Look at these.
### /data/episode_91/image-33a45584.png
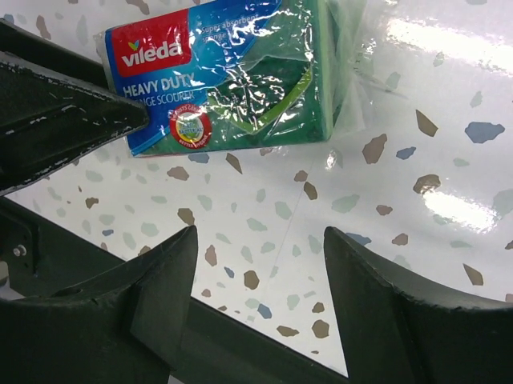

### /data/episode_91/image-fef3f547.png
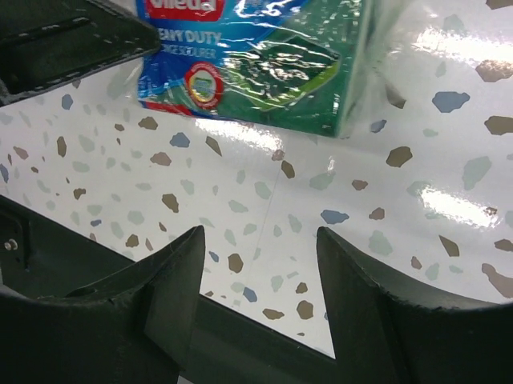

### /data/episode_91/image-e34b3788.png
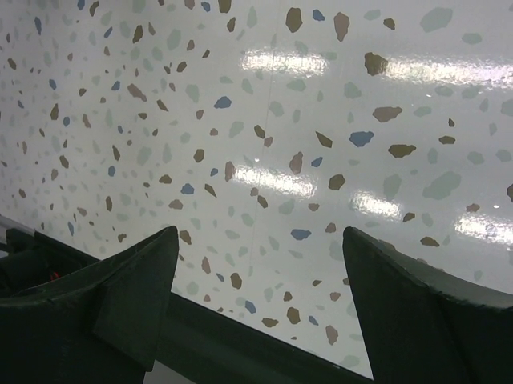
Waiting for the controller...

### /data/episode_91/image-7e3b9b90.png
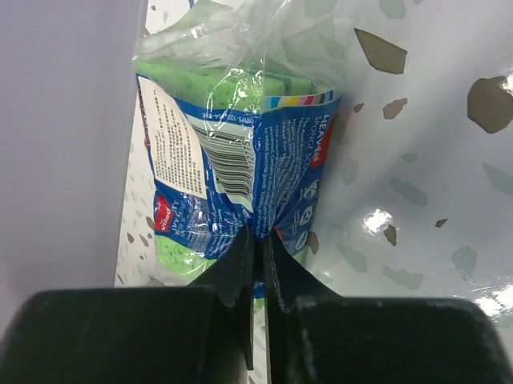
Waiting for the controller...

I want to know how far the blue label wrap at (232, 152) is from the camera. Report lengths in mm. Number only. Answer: 112
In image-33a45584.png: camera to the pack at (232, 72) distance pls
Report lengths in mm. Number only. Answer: 151
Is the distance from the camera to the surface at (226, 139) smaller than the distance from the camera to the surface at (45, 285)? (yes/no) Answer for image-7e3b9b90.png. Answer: yes
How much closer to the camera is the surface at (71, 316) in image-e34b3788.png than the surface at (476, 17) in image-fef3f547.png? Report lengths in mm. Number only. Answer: 100
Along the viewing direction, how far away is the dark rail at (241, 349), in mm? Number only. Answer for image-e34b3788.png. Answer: 355
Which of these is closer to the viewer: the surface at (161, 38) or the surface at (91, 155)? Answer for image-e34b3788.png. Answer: surface at (161, 38)
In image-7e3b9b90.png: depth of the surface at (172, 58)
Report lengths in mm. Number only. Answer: 122
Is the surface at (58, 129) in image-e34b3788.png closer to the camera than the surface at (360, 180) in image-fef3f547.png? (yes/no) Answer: no
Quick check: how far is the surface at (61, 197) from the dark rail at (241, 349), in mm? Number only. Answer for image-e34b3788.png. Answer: 335
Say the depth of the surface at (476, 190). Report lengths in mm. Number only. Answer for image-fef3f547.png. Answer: 192
